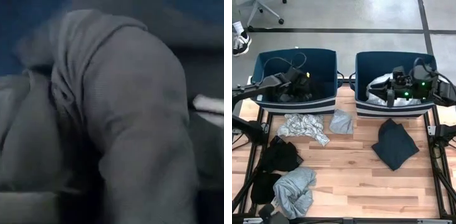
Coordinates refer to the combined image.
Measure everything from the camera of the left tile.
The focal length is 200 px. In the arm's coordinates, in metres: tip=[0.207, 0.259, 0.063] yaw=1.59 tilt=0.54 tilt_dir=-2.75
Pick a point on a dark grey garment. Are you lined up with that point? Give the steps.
Dark grey garment: at (133, 107)
Going straight down, the gripper lands at: (122, 150)
Offset right in the image ≈ 0.009 m
Offset up in the image ≈ 0.016 m
Image right, in the arm's axes = (cos(yaw), sin(yaw)) = (cos(1.59), sin(1.59)) = (-0.019, 1.000)
Image up, in the arm's axes = (-sin(yaw), cos(yaw)) = (-1.000, -0.019)
Move = offset right × image right + offset up × image up = 0.009 × (-0.019, 1.000) + 0.016 × (-1.000, -0.019) = (-0.016, 0.009) m
Goal = tip + move = (0.207, 0.259) + (-0.016, 0.009) = (0.191, 0.268) m
Distance to move = √((-0.016)² + 0.009²) = 0.018 m
Lined up (within 0.02 m)? 0.018 < 0.02, so yes
